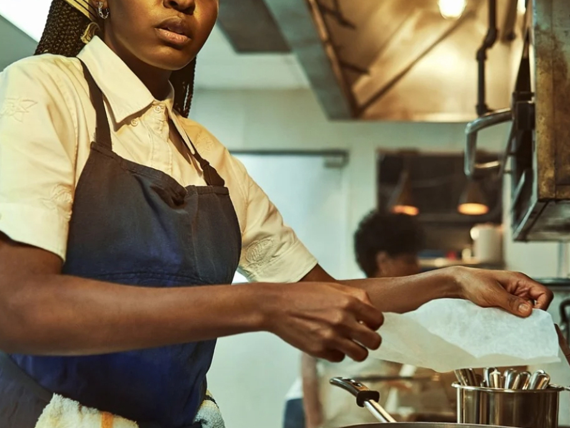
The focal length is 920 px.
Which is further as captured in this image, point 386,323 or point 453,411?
point 453,411

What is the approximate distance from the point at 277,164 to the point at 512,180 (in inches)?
125

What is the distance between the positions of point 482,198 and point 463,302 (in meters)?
4.74

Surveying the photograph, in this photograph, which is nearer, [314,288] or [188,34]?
[314,288]

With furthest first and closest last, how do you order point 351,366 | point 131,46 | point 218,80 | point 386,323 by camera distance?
1. point 218,80
2. point 351,366
3. point 131,46
4. point 386,323

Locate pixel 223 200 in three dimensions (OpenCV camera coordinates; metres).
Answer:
(-0.09, -0.02, 1.35)

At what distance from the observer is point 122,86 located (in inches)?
51.1

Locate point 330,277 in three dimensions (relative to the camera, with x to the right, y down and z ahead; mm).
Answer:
(78, 109, 1570)

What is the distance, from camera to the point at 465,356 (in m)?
1.11

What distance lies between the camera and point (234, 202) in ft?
4.90

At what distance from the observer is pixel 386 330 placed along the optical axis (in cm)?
113

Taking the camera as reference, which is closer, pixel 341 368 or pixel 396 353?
pixel 396 353

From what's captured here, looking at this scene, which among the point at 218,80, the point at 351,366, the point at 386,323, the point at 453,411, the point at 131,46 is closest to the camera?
the point at 386,323

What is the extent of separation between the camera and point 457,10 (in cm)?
383

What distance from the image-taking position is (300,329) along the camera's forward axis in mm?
921

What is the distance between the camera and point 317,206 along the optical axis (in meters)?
5.96

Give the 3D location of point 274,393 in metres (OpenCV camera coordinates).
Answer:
(-0.07, 1.13, 5.78)

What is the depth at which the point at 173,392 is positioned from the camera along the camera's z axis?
1229mm

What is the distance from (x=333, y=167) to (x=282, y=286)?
16.6ft

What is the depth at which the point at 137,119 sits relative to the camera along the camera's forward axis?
130 centimetres

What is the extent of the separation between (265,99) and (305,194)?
692 millimetres

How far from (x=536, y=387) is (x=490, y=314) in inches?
16.7

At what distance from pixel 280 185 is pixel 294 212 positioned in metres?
0.20
